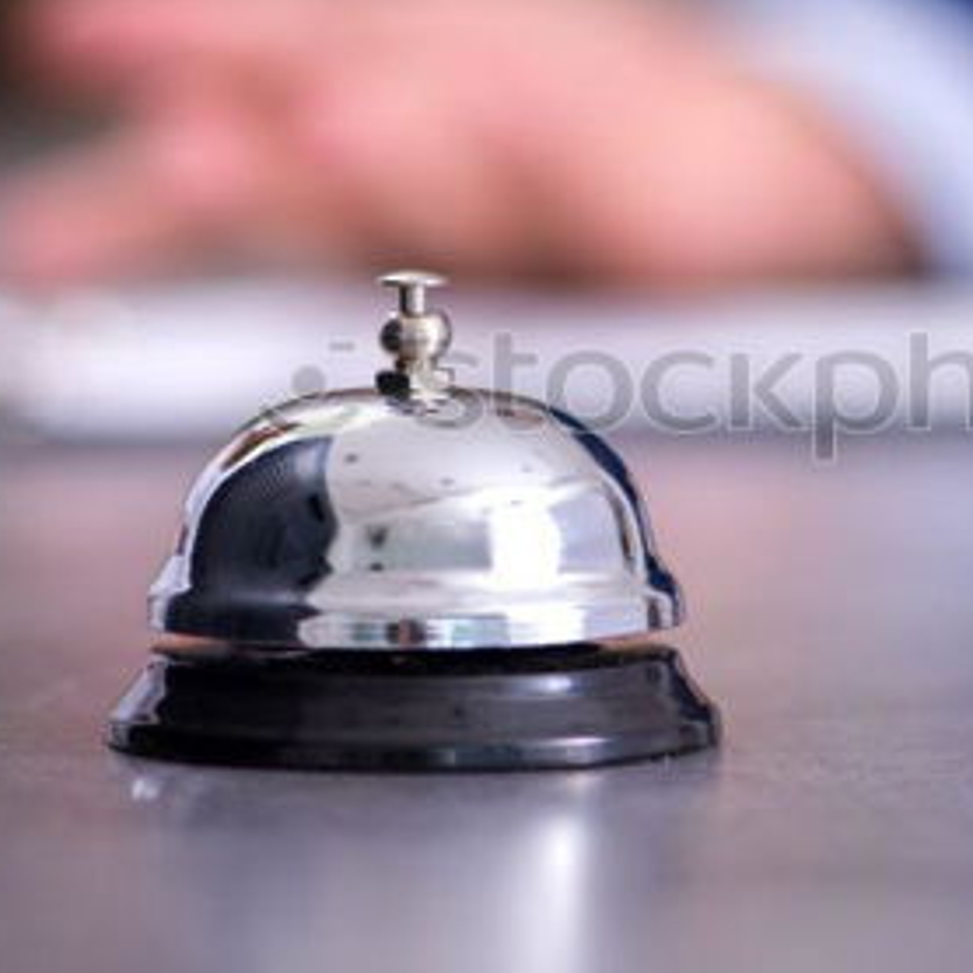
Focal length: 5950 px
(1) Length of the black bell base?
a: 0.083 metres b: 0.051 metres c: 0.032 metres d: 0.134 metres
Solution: a
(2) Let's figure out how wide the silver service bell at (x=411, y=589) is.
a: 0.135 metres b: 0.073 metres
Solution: b
